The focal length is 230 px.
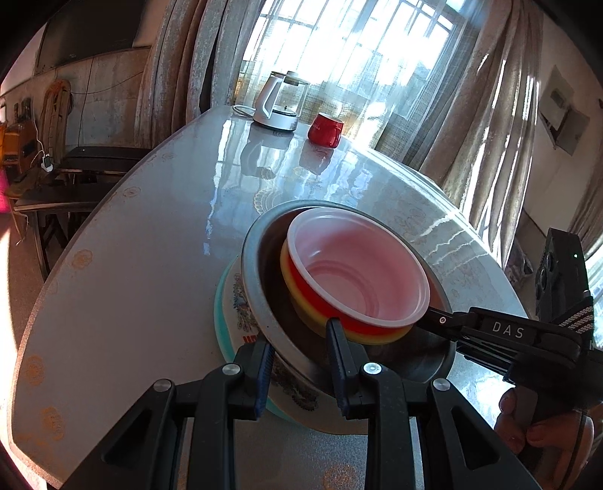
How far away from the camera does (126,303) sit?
0.152 metres

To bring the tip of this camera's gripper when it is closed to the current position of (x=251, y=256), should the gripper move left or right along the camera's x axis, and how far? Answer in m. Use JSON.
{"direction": "left", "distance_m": 0.028}

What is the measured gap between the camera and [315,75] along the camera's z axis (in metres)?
0.827

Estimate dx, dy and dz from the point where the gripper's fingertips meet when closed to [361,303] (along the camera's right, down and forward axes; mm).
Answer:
(49, -2, 48)

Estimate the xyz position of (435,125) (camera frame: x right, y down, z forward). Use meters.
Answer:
(0.709, -0.714, 0.892)

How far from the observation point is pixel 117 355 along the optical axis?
12.3cm

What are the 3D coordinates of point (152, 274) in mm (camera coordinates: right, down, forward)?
(-134, 10, 180)

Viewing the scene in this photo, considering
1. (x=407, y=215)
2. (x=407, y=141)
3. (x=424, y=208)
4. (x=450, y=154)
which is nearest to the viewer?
(x=407, y=215)

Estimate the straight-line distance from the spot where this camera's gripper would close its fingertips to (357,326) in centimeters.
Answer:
3.3

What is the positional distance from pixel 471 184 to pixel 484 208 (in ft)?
0.530

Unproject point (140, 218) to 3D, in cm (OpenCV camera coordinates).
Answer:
(-18.1, -5.0, 21.5)

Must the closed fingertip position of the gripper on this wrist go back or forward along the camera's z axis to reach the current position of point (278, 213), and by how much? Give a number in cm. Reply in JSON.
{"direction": "forward", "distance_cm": 4.5}

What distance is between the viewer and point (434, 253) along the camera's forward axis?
394mm

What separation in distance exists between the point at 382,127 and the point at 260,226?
45.26 inches

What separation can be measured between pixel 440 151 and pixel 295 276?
1.205 metres

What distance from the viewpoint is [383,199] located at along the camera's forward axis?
18.43 inches

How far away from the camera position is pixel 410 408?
6.0 cm

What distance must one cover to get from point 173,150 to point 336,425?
1.466ft

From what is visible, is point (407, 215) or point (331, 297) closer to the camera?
point (331, 297)

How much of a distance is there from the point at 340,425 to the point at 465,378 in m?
0.223

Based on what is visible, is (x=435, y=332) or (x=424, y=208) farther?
(x=424, y=208)

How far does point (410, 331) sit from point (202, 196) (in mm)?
281

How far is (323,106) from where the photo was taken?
3.065 ft

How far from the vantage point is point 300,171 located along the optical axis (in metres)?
0.416

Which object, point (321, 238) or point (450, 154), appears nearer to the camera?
point (321, 238)

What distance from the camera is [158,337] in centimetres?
14.7

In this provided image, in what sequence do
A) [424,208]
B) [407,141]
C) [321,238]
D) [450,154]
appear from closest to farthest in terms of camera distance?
1. [321,238]
2. [424,208]
3. [450,154]
4. [407,141]
